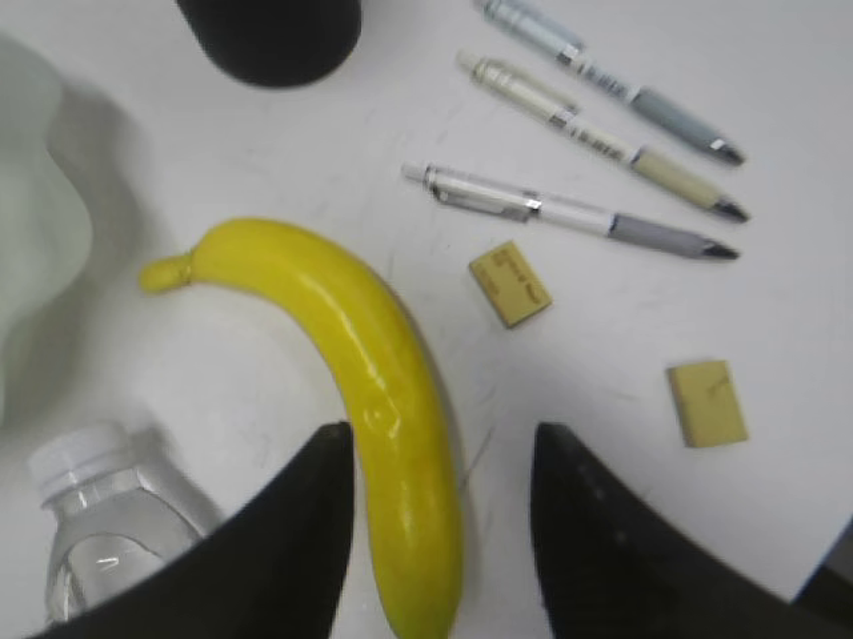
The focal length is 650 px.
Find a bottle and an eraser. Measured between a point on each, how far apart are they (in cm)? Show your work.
Bottle: at (120, 533), depth ≈ 21.9 cm
Eraser: at (504, 276), depth ≈ 26.7 cm
Offset in the image plane ≈ 15.9 cm
Depth offset = 26.7 - 21.9 = 4.8 cm
Distance = √(offset in the image plane² + depth offset²) = √(15.9² + 4.8²) = 16.6 cm
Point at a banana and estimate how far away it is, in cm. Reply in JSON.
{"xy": [344, 306], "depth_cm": 24.0}
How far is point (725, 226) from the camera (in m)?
0.285
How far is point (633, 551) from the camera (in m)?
0.077
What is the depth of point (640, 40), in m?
0.309
